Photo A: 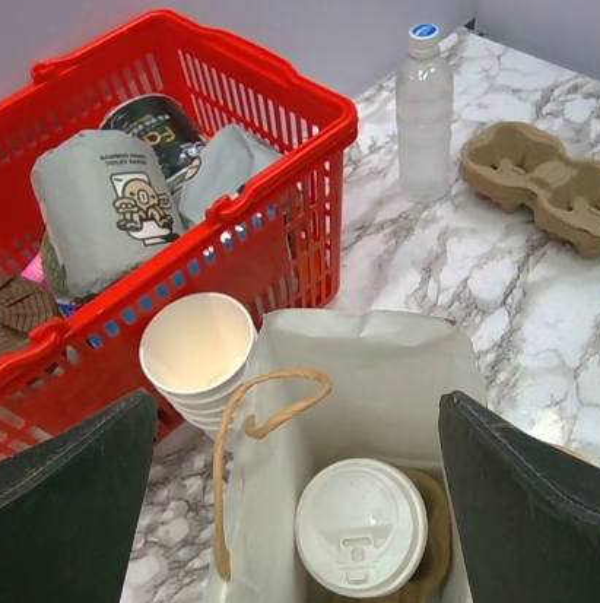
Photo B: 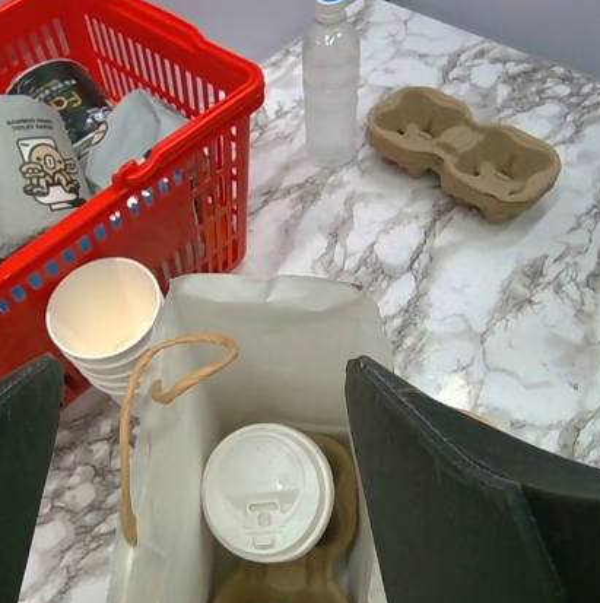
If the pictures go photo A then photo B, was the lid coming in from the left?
no
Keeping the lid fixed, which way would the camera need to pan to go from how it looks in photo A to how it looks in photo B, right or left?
right
